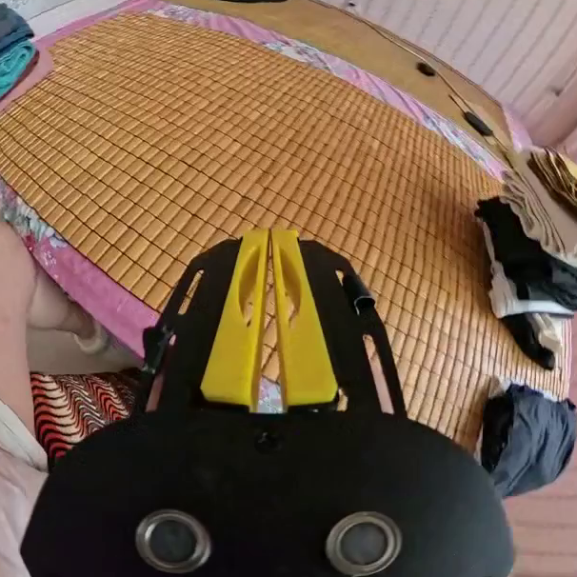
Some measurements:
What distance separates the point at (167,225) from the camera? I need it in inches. approx. 15.4 inches
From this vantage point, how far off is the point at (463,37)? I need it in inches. approx. 34.0 inches
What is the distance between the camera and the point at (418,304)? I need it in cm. approx. 46.0 centimetres
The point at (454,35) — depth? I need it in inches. approx. 34.5 inches
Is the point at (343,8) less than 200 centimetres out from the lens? yes
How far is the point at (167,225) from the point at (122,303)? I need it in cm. approx. 14.1 centimetres
